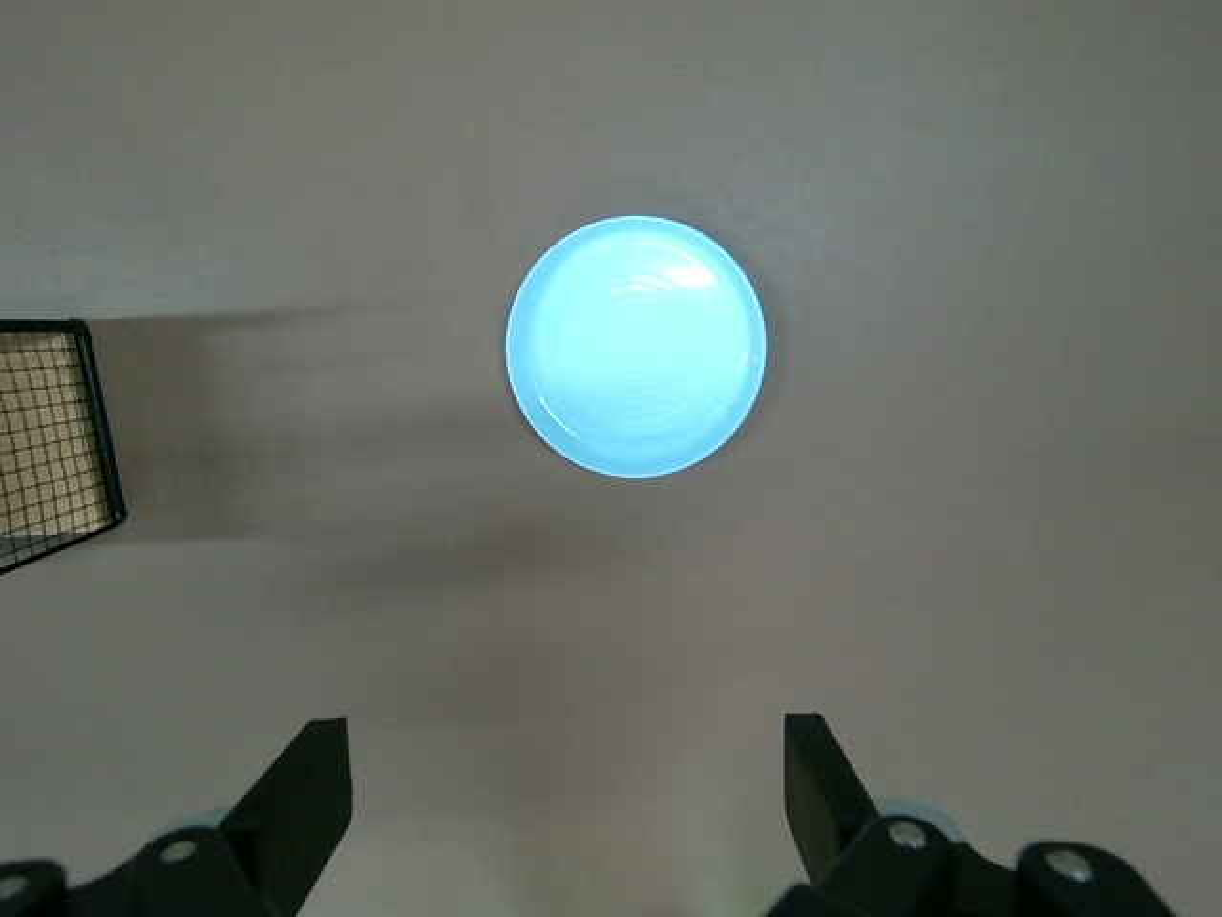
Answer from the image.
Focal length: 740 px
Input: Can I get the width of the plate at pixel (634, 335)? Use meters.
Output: 0.185 meters
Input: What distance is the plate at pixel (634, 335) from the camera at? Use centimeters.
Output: 53.7 centimeters
